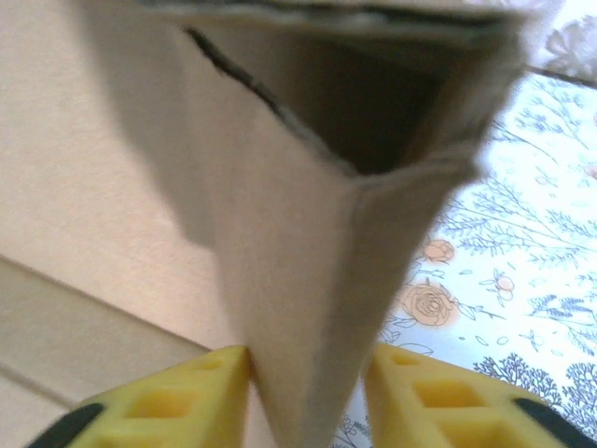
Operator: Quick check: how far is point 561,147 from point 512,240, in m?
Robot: Roughly 0.108 metres in a straight line.
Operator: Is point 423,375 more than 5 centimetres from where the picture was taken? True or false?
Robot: True
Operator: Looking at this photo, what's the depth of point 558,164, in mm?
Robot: Somewhere near 280 millimetres.
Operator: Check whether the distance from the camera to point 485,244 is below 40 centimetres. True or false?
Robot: True
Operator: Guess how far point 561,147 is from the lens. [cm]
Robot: Approximately 29.0 centimetres.
